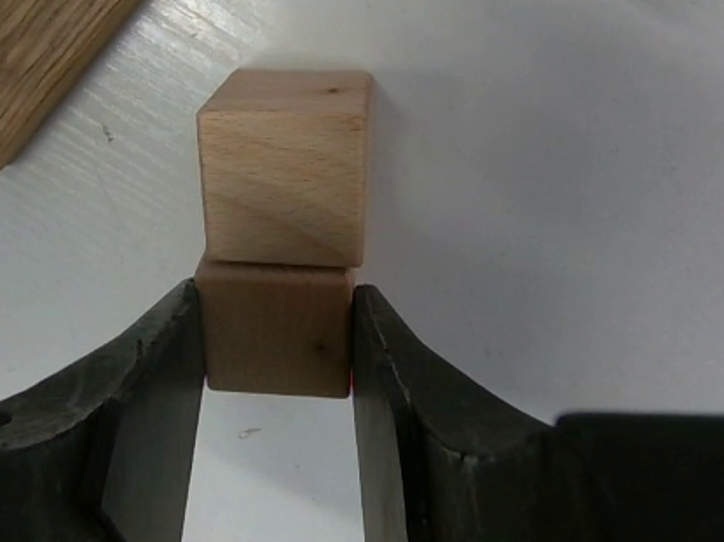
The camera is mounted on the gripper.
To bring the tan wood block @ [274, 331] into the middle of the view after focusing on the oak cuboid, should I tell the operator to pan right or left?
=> right
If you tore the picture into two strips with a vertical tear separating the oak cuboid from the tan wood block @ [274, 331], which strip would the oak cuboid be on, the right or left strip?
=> left
